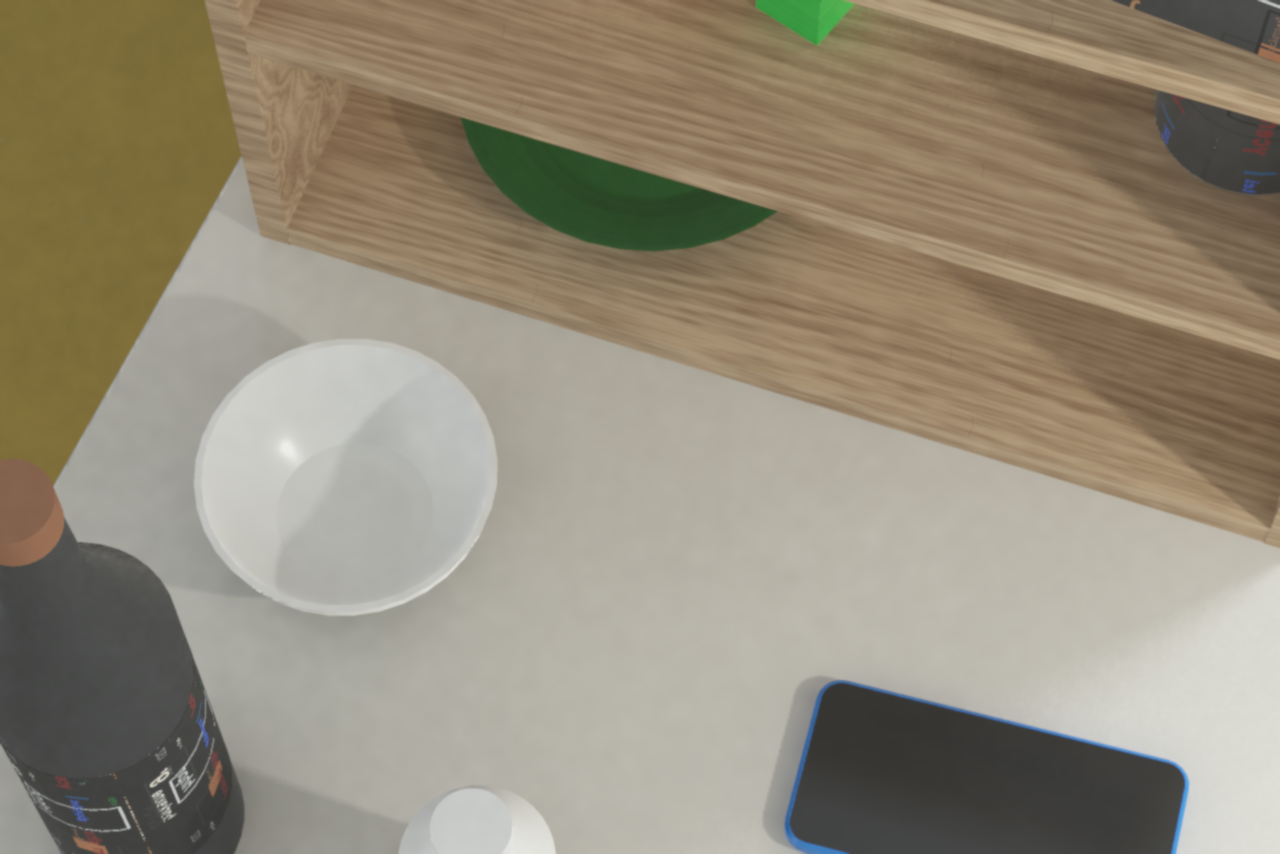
Input: Estimate the camera's range to the bowl near <346, 476>. Answer in cm. A rough figure will do.
Output: 131
Input: Give an estimate of the distance between the phone near <970, 784> and the bowl near <346, 476>. Answer in cm. A rough figure will do.
Output: 29
Input: Tell me the distance between the surface at <1036, 133> and the surface at <864, 699>. Answer in cm. A rough figure will do.
Output: 24
Input: What's the z-distance of the phone near <970, 784> from the camera (cm)? A rough figure will do.
Output: 124
Input: How far away from the viewer does the surface at <1036, 133> sit (cm)? A rough figure will do.
Output: 119
